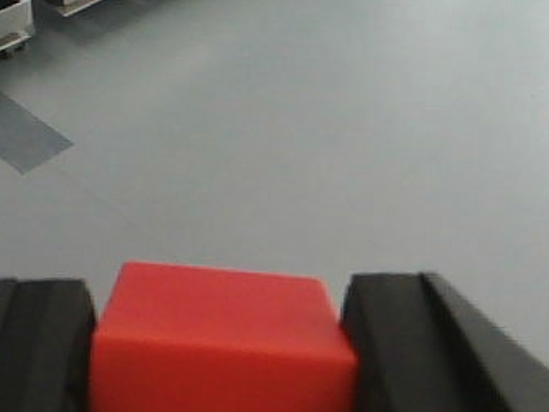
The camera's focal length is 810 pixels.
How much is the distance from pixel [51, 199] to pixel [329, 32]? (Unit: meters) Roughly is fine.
0.91 m

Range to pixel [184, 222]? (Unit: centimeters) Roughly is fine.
155 cm

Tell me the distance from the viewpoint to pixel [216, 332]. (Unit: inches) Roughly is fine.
4 in

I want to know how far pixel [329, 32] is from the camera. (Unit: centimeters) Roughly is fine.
211 cm

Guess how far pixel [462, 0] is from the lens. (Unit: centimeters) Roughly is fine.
228 cm

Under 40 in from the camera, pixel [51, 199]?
No

